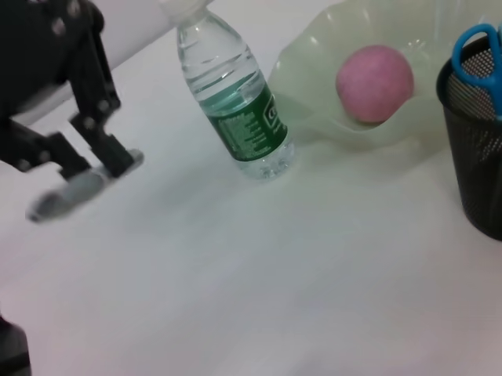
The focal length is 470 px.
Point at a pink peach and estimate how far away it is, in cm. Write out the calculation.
Location: (374, 83)
Endpoints: (345, 110), (403, 54)
Size in pixels = sqrt((403 - 345)^2 + (110 - 54)^2) = 81 px
True size: about 6.6 cm
Depth = focal length * true size / size in pixels = 470 * 6.6 / 81 = 38.3 cm
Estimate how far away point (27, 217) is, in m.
0.577
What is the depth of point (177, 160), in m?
0.526
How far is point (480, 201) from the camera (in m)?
0.293
